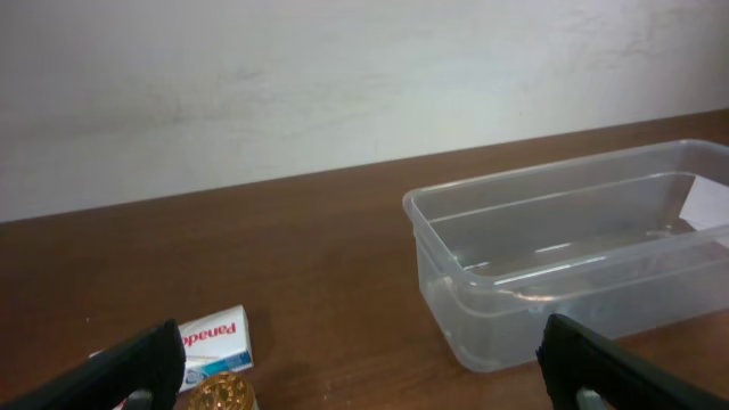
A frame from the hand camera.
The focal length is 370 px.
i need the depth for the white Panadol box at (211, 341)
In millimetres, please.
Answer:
The camera is 288 millimetres from the white Panadol box at (211, 341).
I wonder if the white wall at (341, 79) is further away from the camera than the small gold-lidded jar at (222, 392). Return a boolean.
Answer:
True
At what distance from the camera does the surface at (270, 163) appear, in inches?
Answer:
It's about 23.9 inches away.
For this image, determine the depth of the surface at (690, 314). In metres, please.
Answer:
It's roughly 0.296 metres from the lens.
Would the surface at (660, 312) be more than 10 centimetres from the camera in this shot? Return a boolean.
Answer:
True
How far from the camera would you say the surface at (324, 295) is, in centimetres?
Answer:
About 36.4 centimetres.
